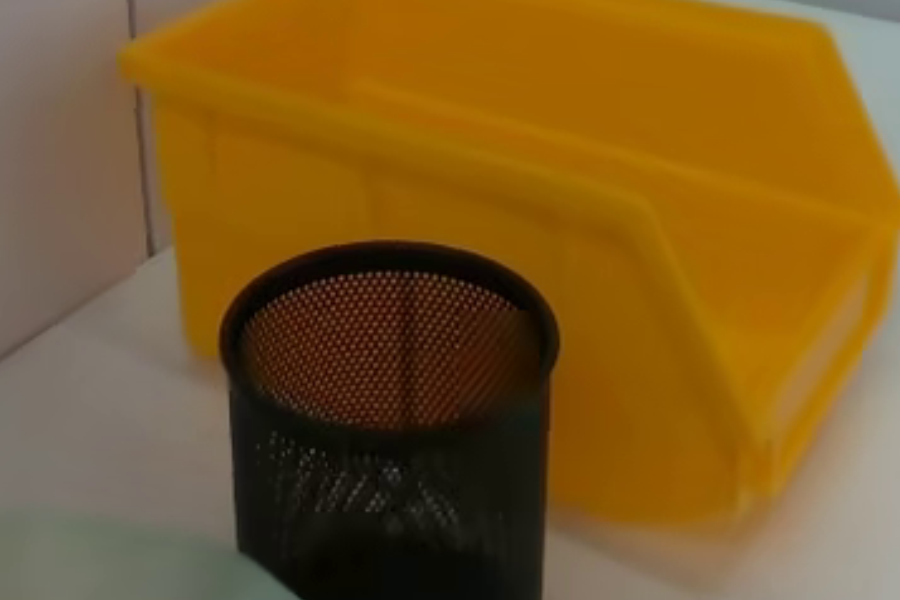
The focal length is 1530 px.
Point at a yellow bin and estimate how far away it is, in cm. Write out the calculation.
Pixel: (661, 155)
Endpoints: (161, 158), (882, 305)
Apparent size = sqrt((882 - 161)**2 + (305 - 158)**2) = 736 px
Actual size ~ 23.8 cm
Depth = focal length * actual size / apparent size = 1530 * 23.8 / 736 = 49.5 cm
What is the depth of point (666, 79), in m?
0.525
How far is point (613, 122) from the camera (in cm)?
54.3
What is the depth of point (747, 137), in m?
0.516
